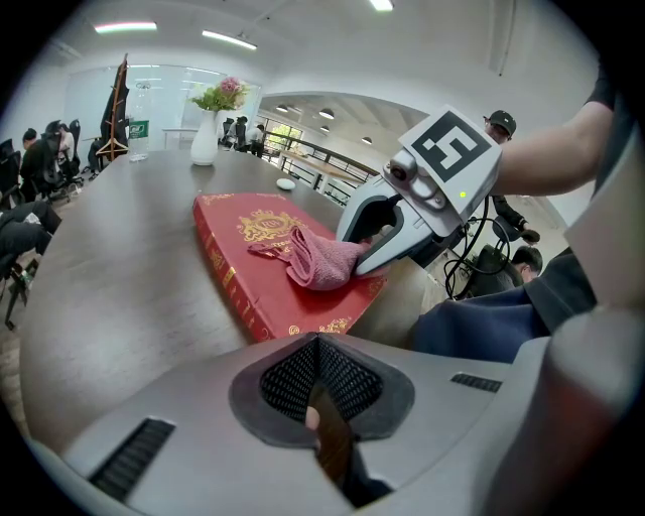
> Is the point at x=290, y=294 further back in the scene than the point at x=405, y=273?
No
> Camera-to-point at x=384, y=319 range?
Looks like 0.216 m.
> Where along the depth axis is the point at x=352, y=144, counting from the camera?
Roughly 4.168 m.
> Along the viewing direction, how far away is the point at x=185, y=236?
Depth: 0.189 m.
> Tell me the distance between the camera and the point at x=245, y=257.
Somewhere near 0.150 m.
